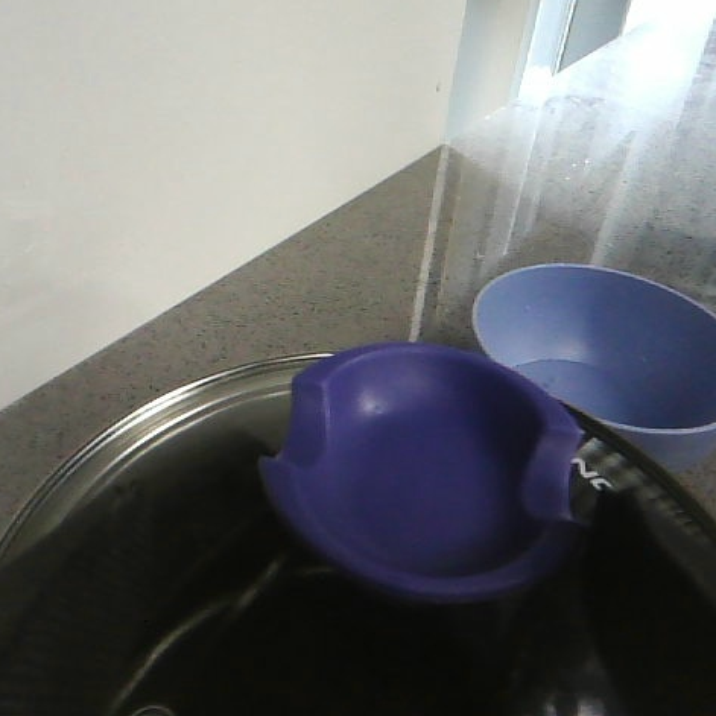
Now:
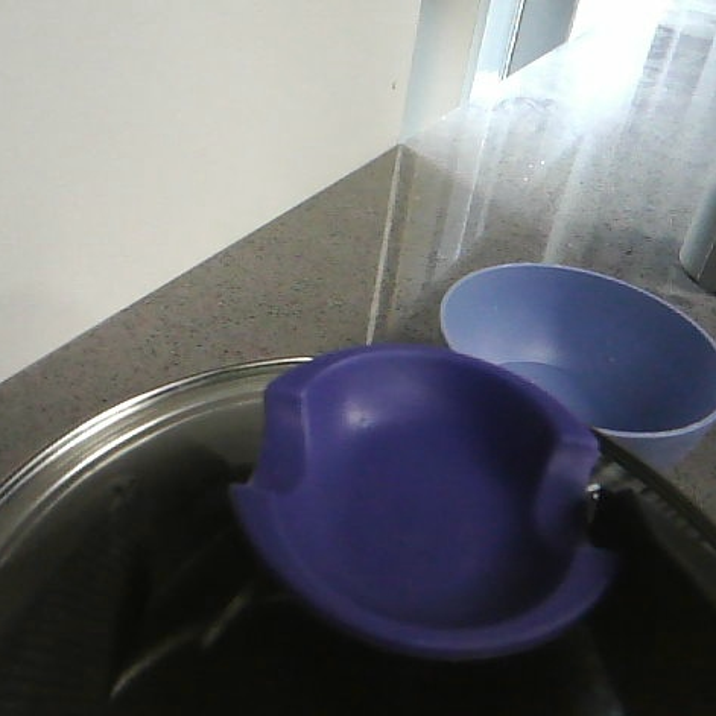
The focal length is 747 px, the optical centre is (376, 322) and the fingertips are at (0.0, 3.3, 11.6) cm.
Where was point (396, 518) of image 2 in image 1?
[402, 492]
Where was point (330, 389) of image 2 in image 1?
[349, 381]
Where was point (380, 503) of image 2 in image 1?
[389, 480]
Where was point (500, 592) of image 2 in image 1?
[483, 551]
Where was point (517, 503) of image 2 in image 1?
[506, 481]
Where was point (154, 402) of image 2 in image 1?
[201, 390]
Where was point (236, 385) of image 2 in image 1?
[275, 376]
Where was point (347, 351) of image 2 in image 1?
[365, 348]
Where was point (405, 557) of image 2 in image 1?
[407, 524]
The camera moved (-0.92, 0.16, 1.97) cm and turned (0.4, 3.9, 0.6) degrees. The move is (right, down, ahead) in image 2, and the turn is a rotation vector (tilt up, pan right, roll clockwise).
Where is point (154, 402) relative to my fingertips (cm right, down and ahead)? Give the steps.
In image 1: (201, 390)
Lens distortion: small
Corrected for the turn = (201, 390) rotated by (-0.4, -3.9, -0.6) degrees = (147, 399)
Shift in x = 147 - 154 = -7 px, too small to triangulate
Depth ~ 18.2 cm
Right of the camera = (x - centre x) * depth / focal length = (154 - 376) * 18.2 / 747 = -5.4 cm
Down from the camera = (y - centre y) * depth / focal length = (402 - 322) * 18.2 / 747 = 1.9 cm
From the fingertips = (right, down, depth) - fingertips = (-5.4, 1.9, 18.2) - (0.0, 3.3, 11.6) = (-5.4, -1.4, 6.6) cm
Would the fingertips close on that exact spot? no
